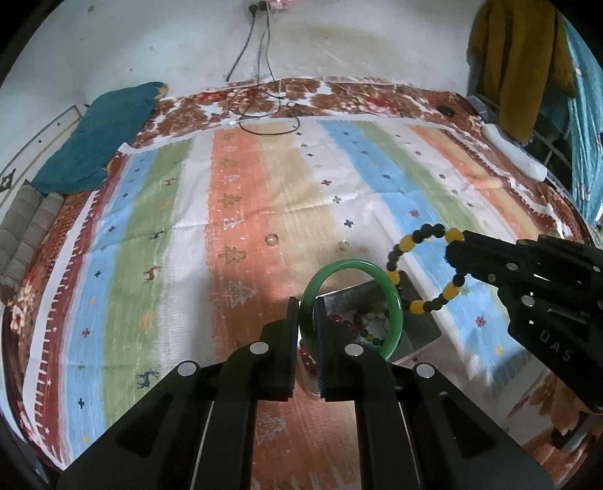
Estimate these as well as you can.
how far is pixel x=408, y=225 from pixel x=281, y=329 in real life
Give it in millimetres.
349 millimetres

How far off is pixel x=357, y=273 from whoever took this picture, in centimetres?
31.4 centimetres

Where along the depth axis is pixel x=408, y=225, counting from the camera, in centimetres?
37.6 centimetres

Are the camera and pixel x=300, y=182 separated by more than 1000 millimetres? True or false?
False

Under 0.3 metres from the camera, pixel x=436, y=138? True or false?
False

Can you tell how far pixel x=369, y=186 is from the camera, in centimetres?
43.7 centimetres

